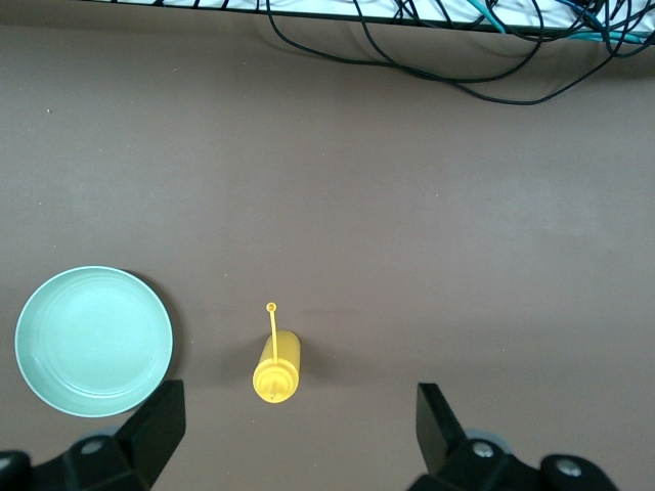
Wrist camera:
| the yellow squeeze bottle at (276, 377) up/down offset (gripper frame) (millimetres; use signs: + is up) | -101 |
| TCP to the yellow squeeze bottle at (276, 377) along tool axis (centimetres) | 23 |
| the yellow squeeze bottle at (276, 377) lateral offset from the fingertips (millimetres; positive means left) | 41 |
